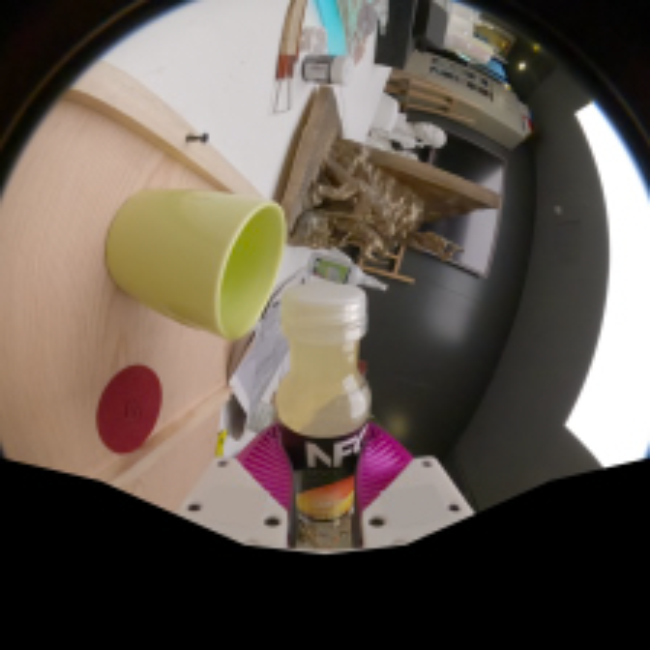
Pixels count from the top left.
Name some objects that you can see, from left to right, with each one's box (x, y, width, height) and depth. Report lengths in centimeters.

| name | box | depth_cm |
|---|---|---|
| red round coaster | [96, 366, 66, 87] | 15.8 |
| yellow-green cup | [107, 189, 180, 151] | 9.4 |

